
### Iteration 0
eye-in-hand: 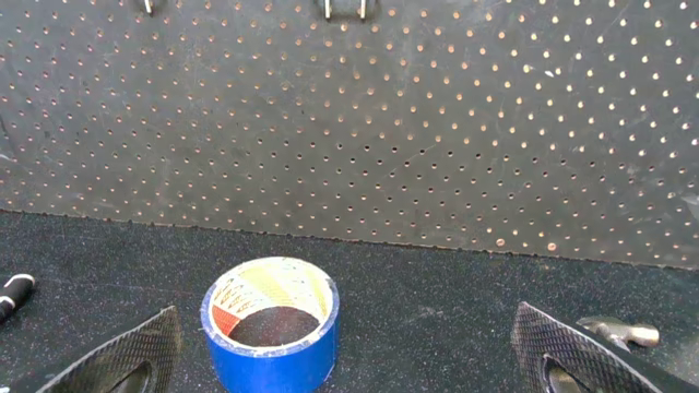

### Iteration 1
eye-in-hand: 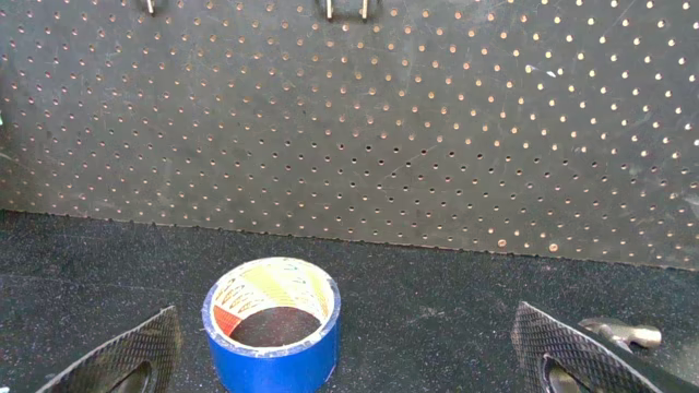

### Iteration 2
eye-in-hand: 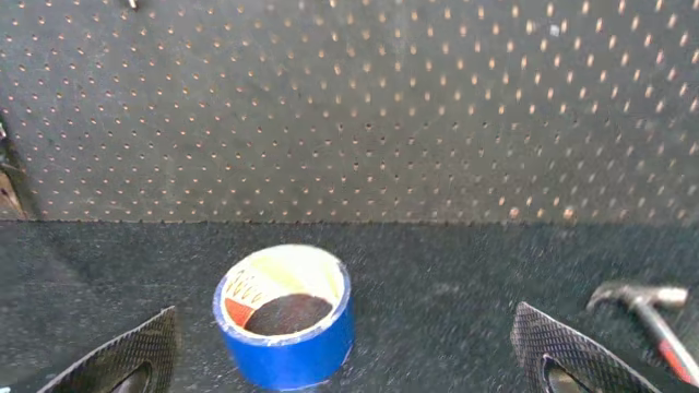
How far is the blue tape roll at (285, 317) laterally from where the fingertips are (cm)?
left 5.1
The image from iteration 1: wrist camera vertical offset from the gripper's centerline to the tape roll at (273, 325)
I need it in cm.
down 14.6
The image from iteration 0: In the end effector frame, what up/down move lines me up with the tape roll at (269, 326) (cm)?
down 14.7
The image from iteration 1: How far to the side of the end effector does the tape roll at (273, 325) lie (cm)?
left 6.1
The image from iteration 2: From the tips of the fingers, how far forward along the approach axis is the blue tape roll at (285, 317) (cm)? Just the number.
12.8
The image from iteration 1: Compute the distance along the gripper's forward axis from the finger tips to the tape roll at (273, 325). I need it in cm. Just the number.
12.6
